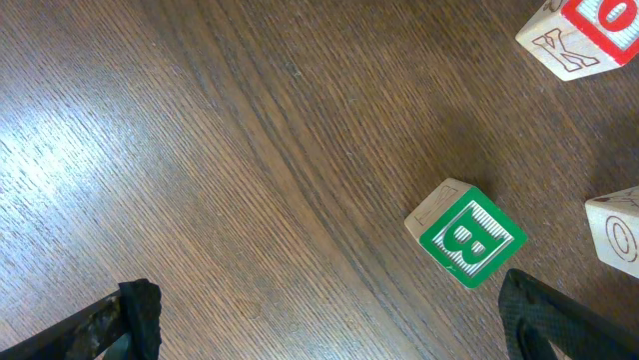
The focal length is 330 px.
In the pointing direction, the distance still to close between the jaws and the cube at (611, 209) is 75 mm.
In the pointing direction, the distance still to close between the jaws and the block at (580, 34) is 89 mm.
For alignment with the cube at (611, 209), the direction of travel is right.
Relative to the jaws, the side-to-side position of the block at (580, 34) is 118 mm to the right.
